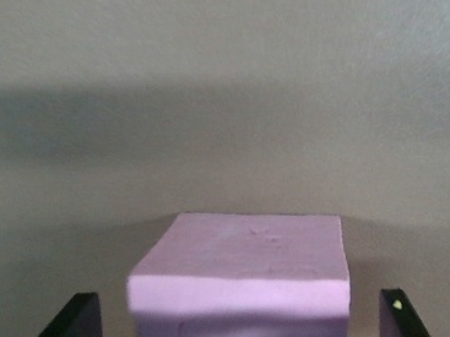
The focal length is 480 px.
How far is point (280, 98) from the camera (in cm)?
18.1
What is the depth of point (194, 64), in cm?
18.1
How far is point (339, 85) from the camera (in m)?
0.178
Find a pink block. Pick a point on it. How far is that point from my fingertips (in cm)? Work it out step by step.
Where the fingertips would meet: pixel (241, 297), depth ≈ 16.4 cm
Pink block: pixel (238, 297), depth ≈ 13.0 cm
Ahead = object depth - fingertip depth = 13.0 - 16.4 = -3.4 cm
Right of the fingertips ≈ 0.1 cm
Down from the fingertips ≈ -1.2 cm
Distance = √(ahead² + right² + down²) = √((-3.4)² + 0.1² + (-1.2)²) = 3.6 cm
